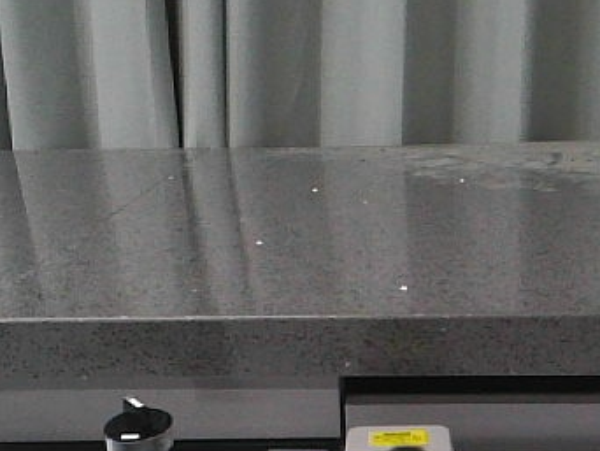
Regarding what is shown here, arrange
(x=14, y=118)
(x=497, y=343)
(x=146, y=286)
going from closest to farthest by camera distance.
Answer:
(x=497, y=343) < (x=146, y=286) < (x=14, y=118)

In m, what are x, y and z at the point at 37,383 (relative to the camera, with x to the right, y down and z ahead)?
(-0.161, 0.098, 0.546)

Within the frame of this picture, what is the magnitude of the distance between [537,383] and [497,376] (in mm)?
25

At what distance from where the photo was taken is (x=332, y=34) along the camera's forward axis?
1.136 metres

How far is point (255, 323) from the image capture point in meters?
0.516

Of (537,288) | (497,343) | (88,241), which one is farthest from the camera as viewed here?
(88,241)

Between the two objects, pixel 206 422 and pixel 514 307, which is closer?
pixel 514 307

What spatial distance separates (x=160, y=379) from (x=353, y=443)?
140mm

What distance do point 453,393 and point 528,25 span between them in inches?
26.29

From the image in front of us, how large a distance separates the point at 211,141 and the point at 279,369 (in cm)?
65.8

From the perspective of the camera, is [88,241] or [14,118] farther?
[14,118]

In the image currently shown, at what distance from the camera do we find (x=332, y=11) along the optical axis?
112.8 centimetres

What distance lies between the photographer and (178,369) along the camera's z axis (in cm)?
52.9

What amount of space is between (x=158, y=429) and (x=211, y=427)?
3.86 inches

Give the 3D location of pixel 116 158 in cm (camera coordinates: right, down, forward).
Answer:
(-22.1, -8.0, 108.2)

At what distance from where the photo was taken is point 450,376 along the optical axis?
20.83 inches

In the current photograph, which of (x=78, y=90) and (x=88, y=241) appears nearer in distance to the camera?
(x=88, y=241)

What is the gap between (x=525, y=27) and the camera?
106.5cm

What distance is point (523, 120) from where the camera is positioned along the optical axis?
109.7 centimetres

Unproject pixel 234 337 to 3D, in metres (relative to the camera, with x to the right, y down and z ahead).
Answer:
(-0.039, 0.067, 0.520)

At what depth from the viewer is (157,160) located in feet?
3.516

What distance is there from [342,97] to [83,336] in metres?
0.694

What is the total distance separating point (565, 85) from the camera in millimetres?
1109
